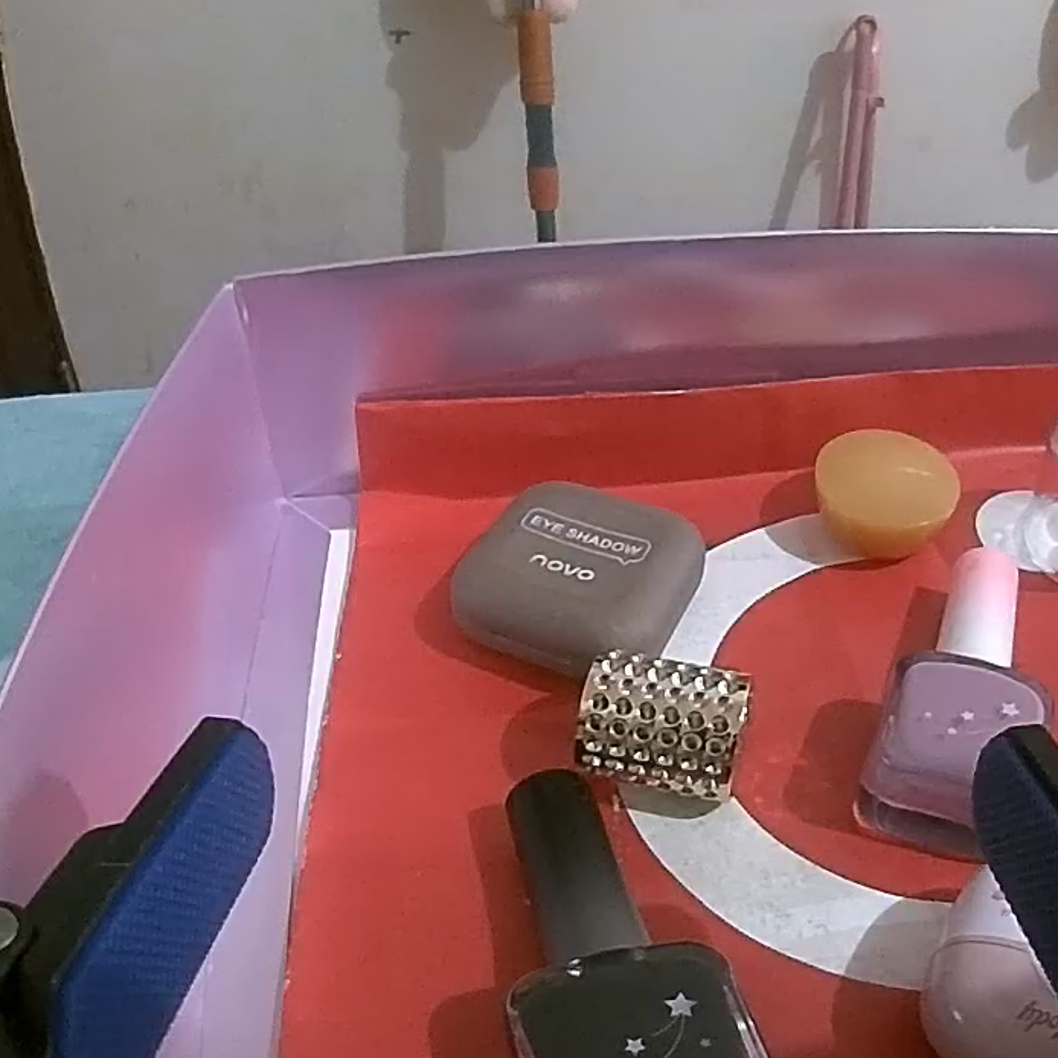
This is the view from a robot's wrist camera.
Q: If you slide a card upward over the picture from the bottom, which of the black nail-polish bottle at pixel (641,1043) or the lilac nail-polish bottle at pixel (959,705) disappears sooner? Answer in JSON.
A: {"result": "the black nail-polish bottle"}
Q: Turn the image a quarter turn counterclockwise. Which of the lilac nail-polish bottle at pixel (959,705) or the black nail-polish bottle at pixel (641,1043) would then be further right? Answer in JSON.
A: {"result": "the black nail-polish bottle"}
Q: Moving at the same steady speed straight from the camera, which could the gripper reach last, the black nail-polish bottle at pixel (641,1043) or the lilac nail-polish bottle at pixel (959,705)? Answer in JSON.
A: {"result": "the lilac nail-polish bottle"}
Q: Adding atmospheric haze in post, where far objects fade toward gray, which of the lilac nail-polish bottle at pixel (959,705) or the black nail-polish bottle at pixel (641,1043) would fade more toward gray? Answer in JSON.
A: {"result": "the lilac nail-polish bottle"}
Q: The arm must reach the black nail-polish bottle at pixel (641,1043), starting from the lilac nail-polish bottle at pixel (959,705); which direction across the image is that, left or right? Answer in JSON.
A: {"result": "left"}
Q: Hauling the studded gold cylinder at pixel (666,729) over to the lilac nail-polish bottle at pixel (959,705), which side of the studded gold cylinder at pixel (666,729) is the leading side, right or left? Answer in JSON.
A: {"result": "right"}
